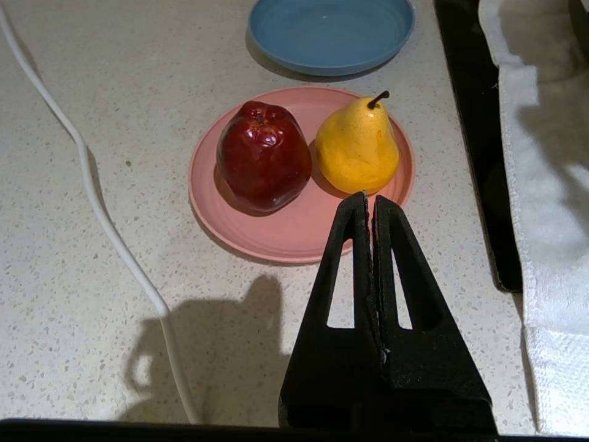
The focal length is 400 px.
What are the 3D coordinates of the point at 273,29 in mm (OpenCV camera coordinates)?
(-25, -240, 509)

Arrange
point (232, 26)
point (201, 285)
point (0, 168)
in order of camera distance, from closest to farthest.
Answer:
point (201, 285), point (0, 168), point (232, 26)

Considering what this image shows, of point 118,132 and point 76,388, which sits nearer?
point 76,388

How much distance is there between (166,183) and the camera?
0.391 metres

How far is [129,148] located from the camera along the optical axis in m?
0.417

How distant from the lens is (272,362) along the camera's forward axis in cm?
29.3

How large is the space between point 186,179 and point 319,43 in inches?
9.50

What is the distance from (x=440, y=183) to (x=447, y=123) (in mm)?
81

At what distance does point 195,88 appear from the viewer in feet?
1.519

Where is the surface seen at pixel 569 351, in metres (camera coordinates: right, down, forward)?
(0.197, 0.094, 0.271)

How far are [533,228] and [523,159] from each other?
2.98 inches

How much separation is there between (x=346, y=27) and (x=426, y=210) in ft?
0.934

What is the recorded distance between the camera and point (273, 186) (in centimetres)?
31.1

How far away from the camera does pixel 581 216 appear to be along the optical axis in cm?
32.4

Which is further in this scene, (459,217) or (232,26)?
(232,26)

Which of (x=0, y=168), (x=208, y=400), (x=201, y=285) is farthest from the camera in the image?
(x=0, y=168)

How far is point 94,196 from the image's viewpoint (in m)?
0.387

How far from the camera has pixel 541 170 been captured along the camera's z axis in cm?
35.4

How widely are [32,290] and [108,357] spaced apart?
94 mm

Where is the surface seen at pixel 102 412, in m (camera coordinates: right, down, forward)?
(-0.132, 0.132, 0.284)

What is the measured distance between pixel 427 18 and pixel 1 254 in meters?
0.537

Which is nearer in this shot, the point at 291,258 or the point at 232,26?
the point at 291,258

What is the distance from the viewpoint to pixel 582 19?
347 millimetres
